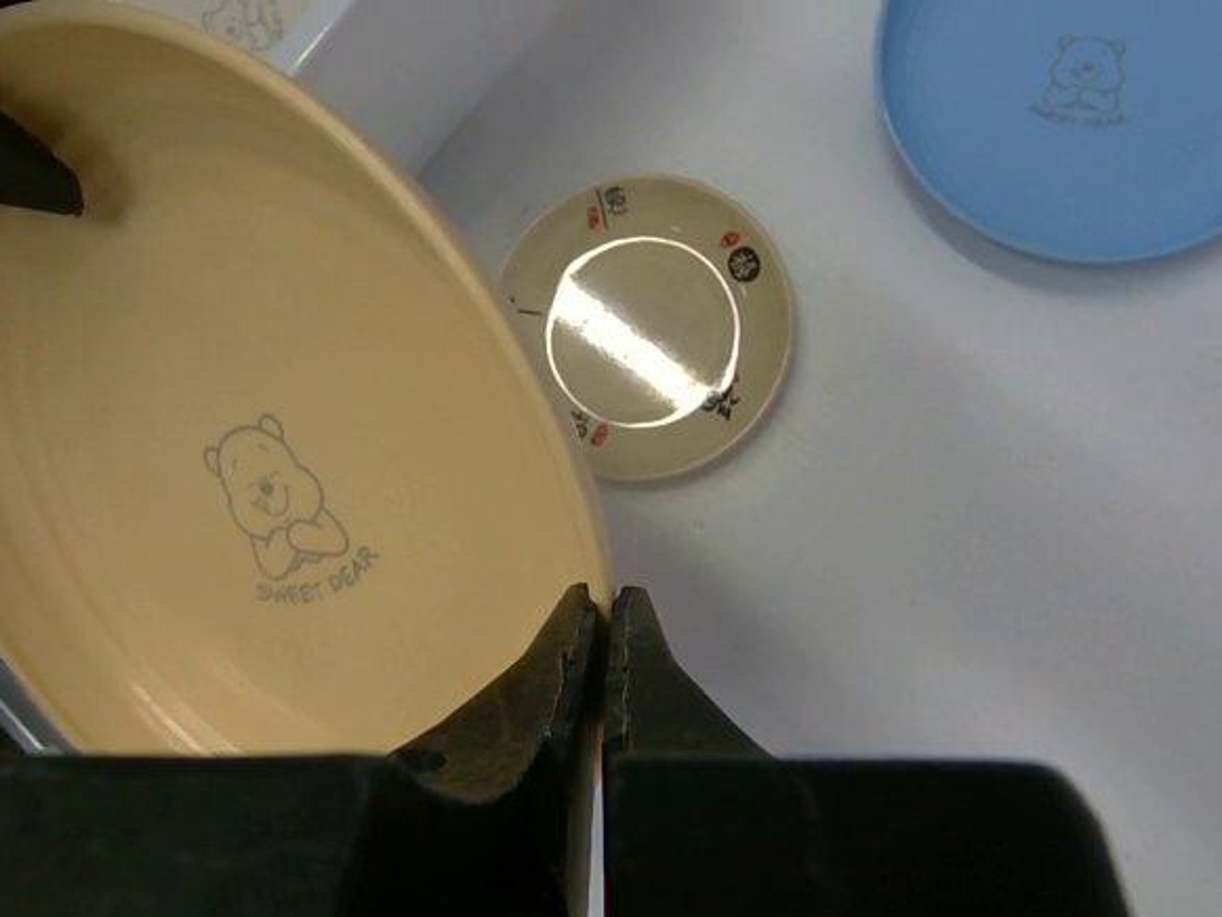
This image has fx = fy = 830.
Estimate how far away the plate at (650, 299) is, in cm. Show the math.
Actual span ~ 14.6 cm
Edge pixels: (594, 187), (730, 446)
Span in pixels = sqrt((730 - 594)**2 + (446 - 187)**2) = 293 px
Depth = focal length * actual span / span in pixels = 830 * 14.6 / 293 = 41.4 cm
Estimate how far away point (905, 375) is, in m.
0.396
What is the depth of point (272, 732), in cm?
20.4
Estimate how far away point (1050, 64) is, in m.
0.392
